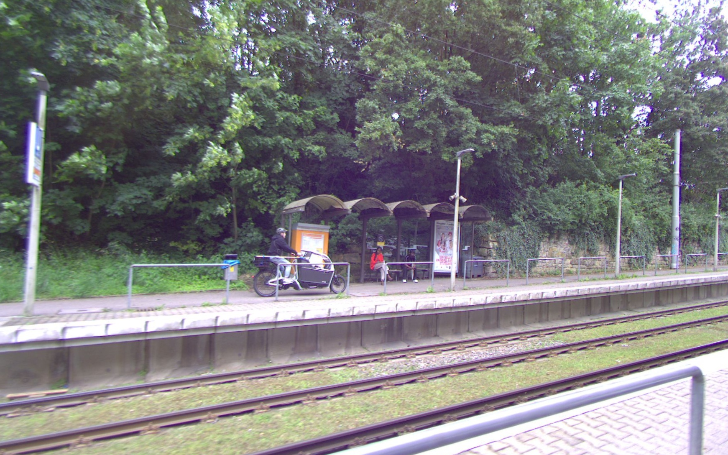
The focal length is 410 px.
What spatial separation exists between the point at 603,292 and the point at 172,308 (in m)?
14.9

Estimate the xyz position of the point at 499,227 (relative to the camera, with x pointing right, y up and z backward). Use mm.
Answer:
(5701, -8, -17196)

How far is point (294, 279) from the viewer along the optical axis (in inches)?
437

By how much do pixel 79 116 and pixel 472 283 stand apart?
12355 millimetres

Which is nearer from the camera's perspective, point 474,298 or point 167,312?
point 167,312

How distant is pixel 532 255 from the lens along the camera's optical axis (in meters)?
17.8

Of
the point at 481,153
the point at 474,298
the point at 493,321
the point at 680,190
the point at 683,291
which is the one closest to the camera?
the point at 474,298

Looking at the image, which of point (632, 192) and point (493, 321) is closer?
point (493, 321)

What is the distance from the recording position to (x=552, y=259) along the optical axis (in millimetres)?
18646

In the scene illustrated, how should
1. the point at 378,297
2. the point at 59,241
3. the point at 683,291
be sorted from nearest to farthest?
the point at 378,297
the point at 59,241
the point at 683,291

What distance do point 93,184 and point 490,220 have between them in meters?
14.9

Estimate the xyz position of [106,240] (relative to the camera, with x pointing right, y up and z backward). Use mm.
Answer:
(-9206, -458, -14978)

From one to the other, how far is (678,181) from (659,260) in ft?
23.0

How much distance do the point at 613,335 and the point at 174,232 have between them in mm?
15361

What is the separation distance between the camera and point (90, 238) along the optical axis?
14020 mm

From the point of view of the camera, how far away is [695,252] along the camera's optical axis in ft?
82.8

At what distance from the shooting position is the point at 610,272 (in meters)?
18.6

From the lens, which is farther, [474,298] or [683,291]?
[683,291]

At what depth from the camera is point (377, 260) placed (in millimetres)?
14424

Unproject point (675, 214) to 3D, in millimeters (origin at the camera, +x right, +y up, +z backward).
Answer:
(18757, 771, -24235)

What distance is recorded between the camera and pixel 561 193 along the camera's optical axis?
19606 millimetres

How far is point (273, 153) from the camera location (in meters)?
15.0

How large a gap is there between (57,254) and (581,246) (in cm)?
2109
